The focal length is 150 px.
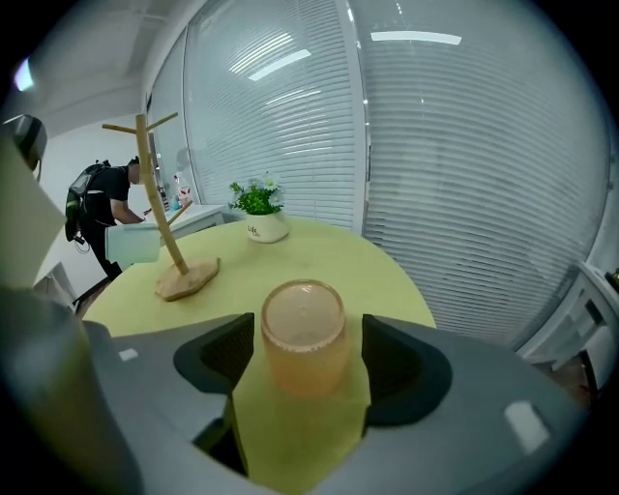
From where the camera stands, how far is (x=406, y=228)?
404 millimetres

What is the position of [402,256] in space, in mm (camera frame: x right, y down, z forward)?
(321, 42, 447)

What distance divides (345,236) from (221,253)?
13.27 inches

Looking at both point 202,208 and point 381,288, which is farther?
point 202,208

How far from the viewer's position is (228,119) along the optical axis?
20.53 inches

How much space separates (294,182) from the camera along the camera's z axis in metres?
0.535

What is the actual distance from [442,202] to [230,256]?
0.588 meters

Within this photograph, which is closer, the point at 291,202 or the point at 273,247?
the point at 273,247

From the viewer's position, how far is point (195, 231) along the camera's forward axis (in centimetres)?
60.6

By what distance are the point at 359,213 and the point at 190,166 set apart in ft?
3.784

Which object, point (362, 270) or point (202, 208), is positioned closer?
point (362, 270)

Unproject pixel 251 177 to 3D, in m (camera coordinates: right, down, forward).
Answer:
(-0.264, -0.314, 0.623)

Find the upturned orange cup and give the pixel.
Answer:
(302,334)

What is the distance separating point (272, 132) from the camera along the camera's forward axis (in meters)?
0.475

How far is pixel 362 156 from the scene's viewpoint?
356 millimetres

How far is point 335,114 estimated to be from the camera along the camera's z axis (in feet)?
1.167

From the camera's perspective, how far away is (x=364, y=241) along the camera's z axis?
36.6 cm

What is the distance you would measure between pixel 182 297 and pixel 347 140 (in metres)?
0.570
